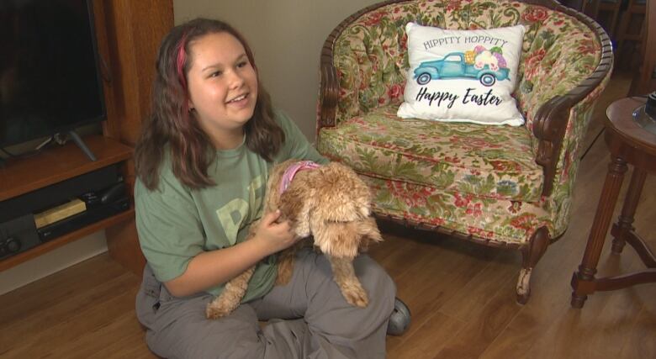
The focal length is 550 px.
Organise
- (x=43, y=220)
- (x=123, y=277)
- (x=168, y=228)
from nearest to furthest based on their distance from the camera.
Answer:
(x=168, y=228)
(x=43, y=220)
(x=123, y=277)

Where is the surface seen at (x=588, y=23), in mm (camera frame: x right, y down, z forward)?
(978, -588, 2080)

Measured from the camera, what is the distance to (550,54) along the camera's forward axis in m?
2.07

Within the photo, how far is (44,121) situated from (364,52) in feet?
3.92

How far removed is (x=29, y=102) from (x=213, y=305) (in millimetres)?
730

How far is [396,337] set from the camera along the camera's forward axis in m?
1.67

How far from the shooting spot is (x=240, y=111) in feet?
4.18

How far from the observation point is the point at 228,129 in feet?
4.51

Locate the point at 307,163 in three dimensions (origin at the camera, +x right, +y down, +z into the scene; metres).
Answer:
(-0.05, -0.04, 1.34)

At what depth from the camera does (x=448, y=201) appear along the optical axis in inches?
72.7

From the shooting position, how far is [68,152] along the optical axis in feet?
5.40

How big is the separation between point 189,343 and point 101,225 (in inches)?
21.0

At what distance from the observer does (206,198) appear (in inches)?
53.2

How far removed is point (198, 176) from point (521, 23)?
5.07 feet

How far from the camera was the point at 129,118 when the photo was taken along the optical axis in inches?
66.9

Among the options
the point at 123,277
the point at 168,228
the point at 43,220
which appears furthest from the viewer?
the point at 123,277

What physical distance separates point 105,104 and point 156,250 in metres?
0.62

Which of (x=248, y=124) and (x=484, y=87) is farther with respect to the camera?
(x=484, y=87)

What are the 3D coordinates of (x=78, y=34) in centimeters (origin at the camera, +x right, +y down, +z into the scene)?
(-68, -40, 152)

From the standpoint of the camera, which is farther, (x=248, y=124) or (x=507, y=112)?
(x=507, y=112)

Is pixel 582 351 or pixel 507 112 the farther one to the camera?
pixel 507 112

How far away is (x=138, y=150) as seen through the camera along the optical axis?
1328 mm

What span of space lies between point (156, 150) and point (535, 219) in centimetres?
119
